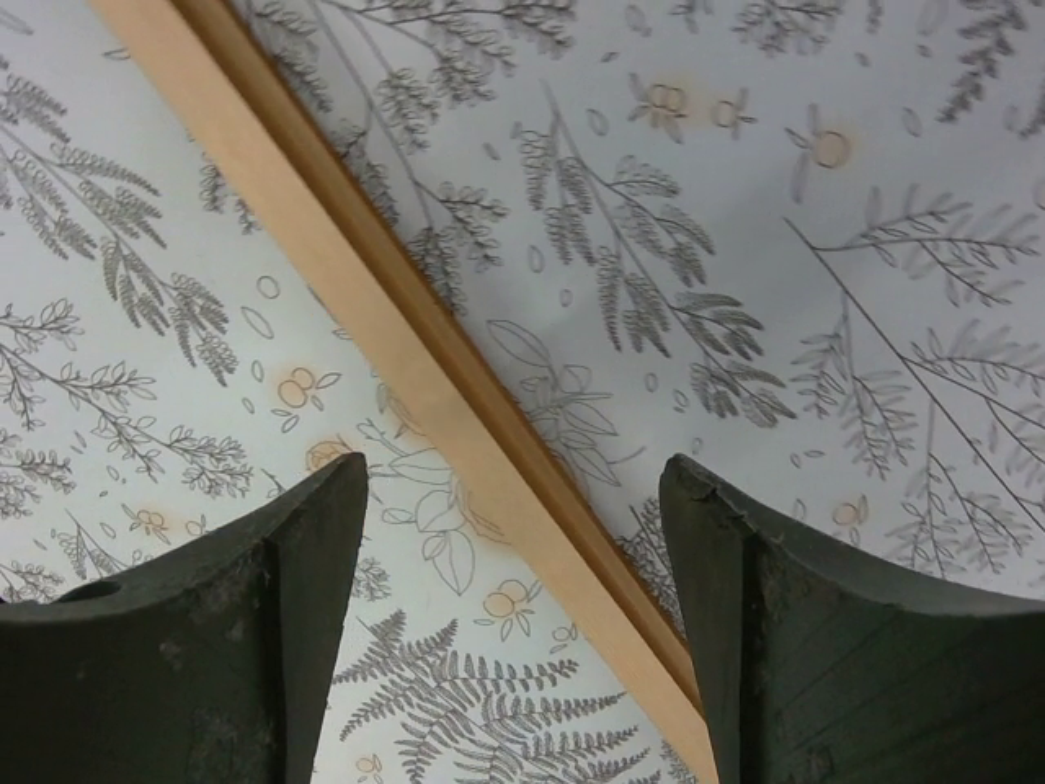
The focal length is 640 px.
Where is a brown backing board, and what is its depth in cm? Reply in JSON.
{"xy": [190, 44], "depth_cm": 14.3}
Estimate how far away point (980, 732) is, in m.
0.053
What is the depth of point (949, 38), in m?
0.145
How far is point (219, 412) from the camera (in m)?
0.194
